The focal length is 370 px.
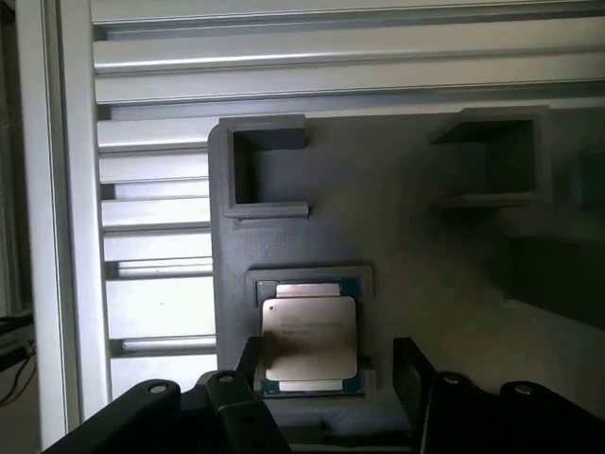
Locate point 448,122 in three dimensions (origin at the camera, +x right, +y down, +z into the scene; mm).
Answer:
(60, -45, 153)

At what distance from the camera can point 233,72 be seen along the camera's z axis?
183mm

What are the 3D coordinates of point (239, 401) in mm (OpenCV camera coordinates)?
(-15, 42, 91)

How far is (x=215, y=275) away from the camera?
0.583 ft

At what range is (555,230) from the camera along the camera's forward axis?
0.577 feet

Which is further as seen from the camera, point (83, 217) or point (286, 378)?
point (83, 217)

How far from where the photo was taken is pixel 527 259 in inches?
6.46

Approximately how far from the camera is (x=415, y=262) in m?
0.177

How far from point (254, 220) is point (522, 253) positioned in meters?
0.124

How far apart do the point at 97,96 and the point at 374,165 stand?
141mm

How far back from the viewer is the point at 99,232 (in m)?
0.184

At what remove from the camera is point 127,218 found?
0.605 feet

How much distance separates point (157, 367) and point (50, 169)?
11.1 cm

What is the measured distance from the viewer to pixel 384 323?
0.178 meters

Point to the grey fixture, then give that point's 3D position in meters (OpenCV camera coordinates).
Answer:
[406,235], at (0.049, 0.002, 0.177)

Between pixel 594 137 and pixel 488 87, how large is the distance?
0.180 ft
